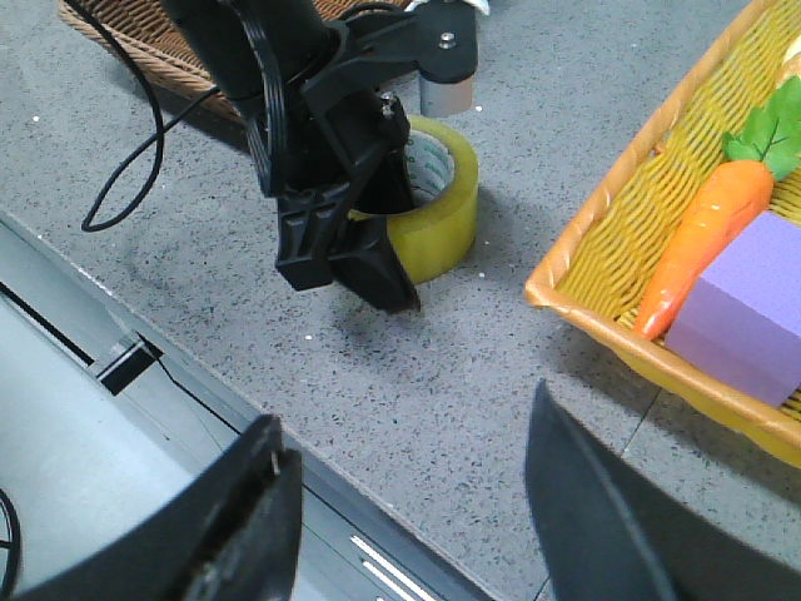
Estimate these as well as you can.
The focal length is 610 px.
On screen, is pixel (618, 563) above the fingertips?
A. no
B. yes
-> A. no
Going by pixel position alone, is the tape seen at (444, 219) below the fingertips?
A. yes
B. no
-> B. no
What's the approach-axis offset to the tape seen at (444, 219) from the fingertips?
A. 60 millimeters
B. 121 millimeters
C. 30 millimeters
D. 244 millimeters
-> D. 244 millimeters
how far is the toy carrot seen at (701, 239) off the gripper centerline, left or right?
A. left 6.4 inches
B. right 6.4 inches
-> B. right 6.4 inches
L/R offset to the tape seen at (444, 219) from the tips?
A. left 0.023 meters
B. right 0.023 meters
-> B. right 0.023 meters
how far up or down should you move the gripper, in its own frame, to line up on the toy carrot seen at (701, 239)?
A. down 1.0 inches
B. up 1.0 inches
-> A. down 1.0 inches
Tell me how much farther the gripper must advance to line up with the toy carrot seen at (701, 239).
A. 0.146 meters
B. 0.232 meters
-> B. 0.232 meters
